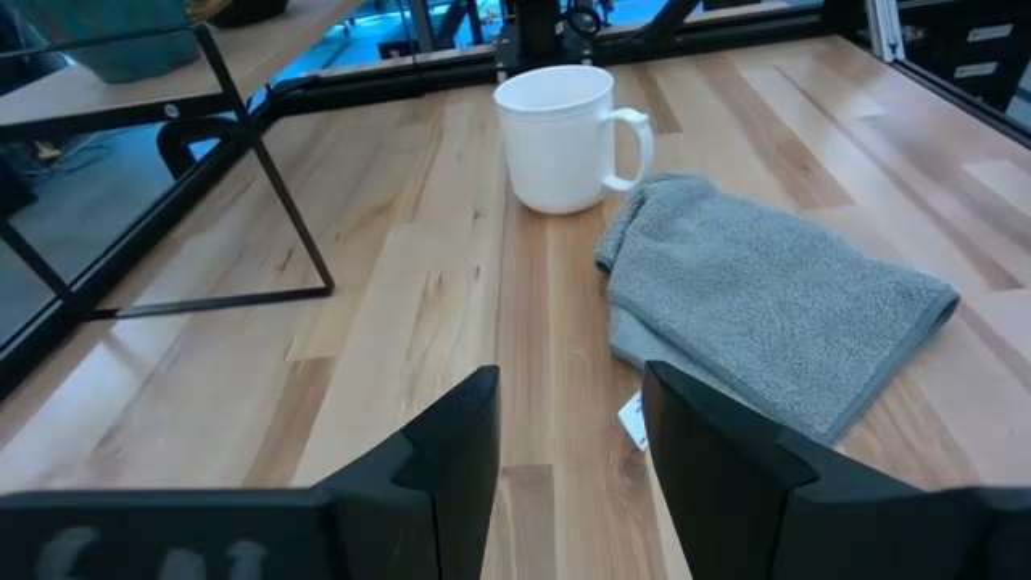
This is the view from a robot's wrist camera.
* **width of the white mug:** 0.101m.
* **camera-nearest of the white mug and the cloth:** The cloth.
